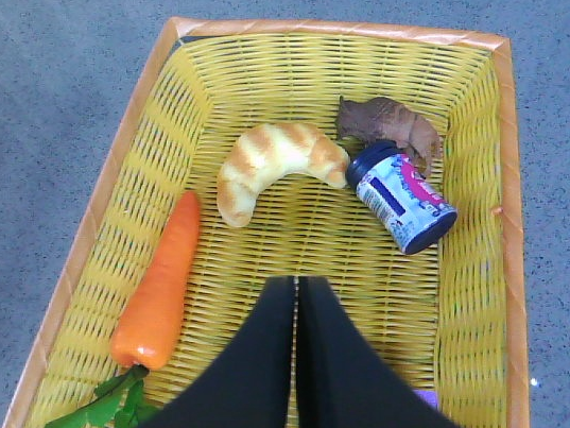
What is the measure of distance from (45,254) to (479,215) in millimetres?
348

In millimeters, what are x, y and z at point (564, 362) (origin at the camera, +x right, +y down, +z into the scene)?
(192, 102, 365)

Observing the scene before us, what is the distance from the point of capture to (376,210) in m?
0.389

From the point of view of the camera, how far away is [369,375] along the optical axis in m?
0.075

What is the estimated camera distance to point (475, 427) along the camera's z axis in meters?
0.314

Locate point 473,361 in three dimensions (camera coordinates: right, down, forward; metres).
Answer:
(0.119, 0.092, 0.333)

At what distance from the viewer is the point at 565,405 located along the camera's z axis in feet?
1.164

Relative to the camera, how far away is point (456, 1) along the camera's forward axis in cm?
51.3

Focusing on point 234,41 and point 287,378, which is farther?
point 234,41

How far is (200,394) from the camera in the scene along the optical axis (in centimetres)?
7.2

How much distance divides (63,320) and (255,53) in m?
0.258

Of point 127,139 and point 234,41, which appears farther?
point 234,41

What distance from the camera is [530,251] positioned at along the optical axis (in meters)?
0.399

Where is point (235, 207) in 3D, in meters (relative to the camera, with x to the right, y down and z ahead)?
(-0.039, -0.005, 0.406)

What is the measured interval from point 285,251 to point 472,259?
14.0 centimetres

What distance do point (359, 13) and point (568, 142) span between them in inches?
9.19

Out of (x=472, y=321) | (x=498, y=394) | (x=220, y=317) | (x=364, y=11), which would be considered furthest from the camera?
(x=364, y=11)

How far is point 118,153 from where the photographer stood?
15.37 inches

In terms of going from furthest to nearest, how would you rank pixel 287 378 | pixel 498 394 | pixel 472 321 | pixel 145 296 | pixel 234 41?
pixel 234 41 > pixel 145 296 > pixel 472 321 > pixel 498 394 > pixel 287 378

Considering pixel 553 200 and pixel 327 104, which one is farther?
pixel 327 104

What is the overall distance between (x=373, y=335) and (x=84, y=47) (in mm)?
410

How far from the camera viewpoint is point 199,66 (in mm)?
455

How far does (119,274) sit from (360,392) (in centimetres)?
33.8
